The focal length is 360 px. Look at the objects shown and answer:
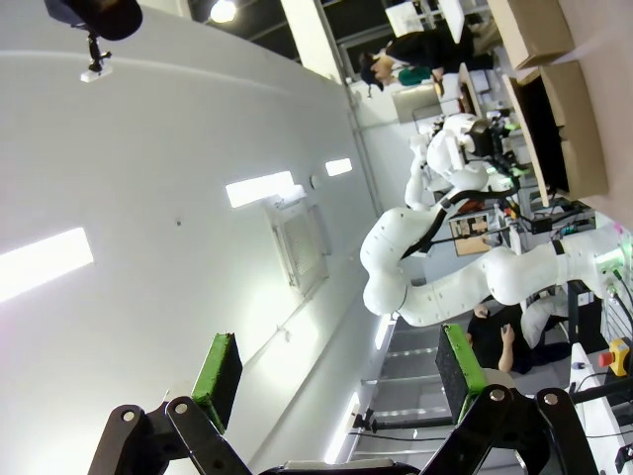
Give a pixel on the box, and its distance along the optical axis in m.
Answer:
(583,123), 0.472 m

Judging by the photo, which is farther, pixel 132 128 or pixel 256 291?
pixel 256 291

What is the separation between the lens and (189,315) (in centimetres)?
203.1

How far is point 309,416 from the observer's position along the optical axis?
298.3cm

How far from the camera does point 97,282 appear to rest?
1.511 m

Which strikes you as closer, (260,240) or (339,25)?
(260,240)

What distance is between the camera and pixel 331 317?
3.730 m

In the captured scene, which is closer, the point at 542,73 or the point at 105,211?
the point at 542,73

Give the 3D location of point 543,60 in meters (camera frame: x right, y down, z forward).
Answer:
(0.418, -0.339, 0.506)

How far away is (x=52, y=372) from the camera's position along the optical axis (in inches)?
47.09

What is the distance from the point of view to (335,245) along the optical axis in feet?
13.886

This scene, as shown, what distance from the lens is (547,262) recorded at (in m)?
0.764

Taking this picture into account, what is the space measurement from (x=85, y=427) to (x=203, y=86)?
2.361 m

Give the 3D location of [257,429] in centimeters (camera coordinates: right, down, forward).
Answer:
(-40.7, 129.7, 229.9)

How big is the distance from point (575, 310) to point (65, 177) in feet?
9.616

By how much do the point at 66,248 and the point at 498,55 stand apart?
4529 millimetres

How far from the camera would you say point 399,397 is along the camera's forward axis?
423.7 cm

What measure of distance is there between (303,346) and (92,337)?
195.1 cm
